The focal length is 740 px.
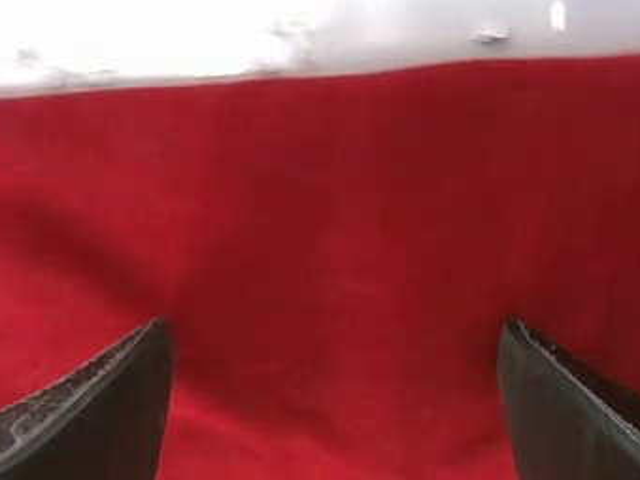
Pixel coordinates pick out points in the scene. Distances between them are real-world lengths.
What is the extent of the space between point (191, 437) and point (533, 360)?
0.080 m

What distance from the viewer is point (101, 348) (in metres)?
0.161

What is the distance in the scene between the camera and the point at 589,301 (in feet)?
0.465

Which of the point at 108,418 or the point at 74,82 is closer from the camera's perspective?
the point at 108,418

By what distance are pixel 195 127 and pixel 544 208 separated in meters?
0.068

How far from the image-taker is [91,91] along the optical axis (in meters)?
0.146

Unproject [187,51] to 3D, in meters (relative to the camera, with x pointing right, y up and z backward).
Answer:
(-0.025, 0.035, -0.140)

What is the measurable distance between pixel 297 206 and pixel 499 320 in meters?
0.046

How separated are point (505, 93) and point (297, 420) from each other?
0.081 metres

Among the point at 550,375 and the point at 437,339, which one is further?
the point at 437,339

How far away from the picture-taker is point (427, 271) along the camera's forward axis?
14.5cm

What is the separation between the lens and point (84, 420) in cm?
10.0

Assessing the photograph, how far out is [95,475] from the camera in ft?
0.343

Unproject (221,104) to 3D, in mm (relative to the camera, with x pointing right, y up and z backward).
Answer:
(-19, 26, -141)

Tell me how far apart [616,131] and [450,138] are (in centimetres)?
3.0

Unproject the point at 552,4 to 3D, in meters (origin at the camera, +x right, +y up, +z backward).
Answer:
(0.040, 0.040, -0.125)

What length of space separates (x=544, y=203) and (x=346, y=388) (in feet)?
0.183

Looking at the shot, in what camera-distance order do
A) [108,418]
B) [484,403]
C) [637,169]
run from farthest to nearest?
[484,403] > [637,169] > [108,418]

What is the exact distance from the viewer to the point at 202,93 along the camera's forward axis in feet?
0.465

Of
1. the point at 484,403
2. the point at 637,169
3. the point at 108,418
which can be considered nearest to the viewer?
the point at 108,418

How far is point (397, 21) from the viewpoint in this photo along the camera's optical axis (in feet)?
0.430

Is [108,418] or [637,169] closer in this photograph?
[108,418]

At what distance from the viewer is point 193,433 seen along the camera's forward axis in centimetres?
16.5
